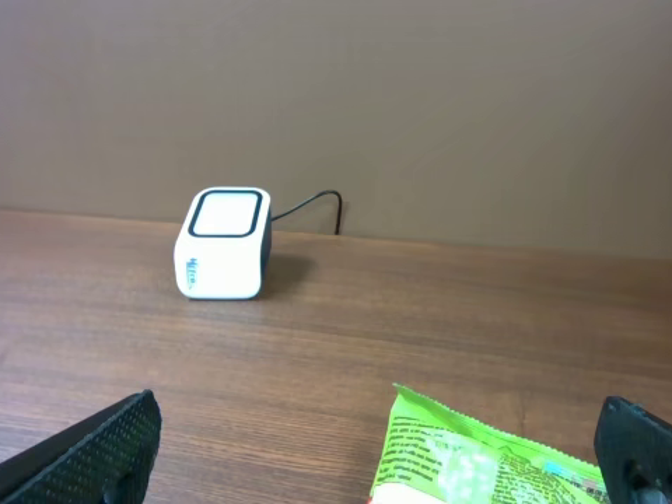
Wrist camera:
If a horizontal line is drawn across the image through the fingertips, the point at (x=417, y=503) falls below it.
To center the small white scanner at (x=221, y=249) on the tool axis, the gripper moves 162 millimetres left and 121 millimetres down.
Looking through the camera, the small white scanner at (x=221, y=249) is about 464 millimetres away.
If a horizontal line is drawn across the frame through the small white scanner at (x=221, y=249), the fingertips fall below it.
